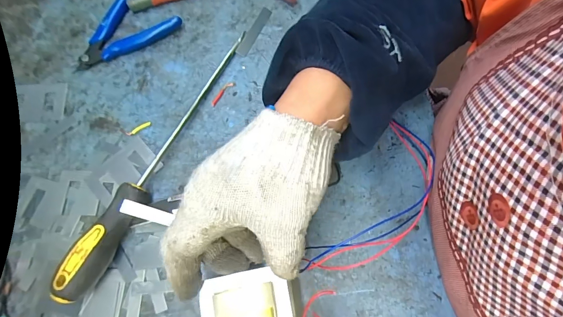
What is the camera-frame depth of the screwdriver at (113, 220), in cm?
31.1
